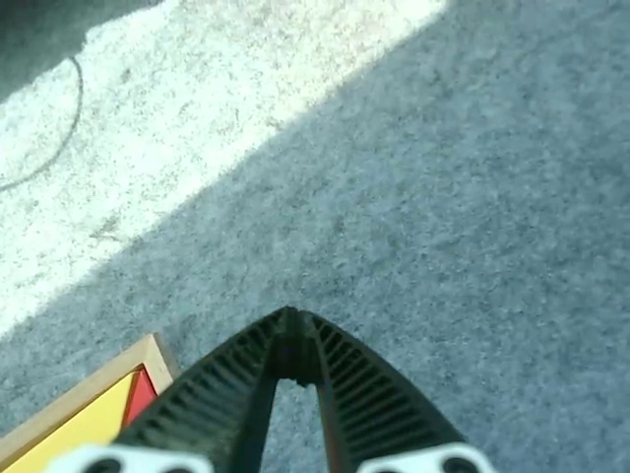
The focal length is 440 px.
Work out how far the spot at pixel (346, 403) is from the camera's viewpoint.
3.6 inches.

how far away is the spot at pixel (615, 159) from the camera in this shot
Close to 6.5 inches.

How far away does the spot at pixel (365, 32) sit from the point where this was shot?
8.1 inches, roughly.

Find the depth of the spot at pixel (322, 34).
The camera is 8.3 inches from the spot at pixel (322, 34).

